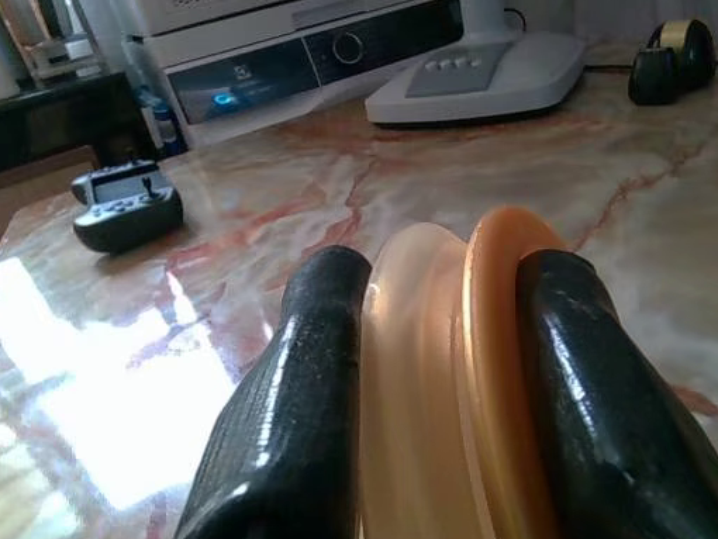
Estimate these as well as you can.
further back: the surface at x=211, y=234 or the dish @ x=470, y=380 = surface at x=211, y=234
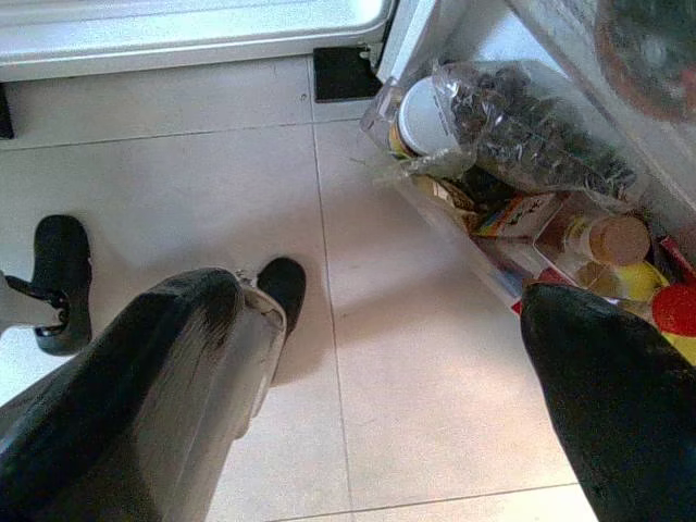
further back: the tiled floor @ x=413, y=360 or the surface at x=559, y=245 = tiled floor @ x=413, y=360
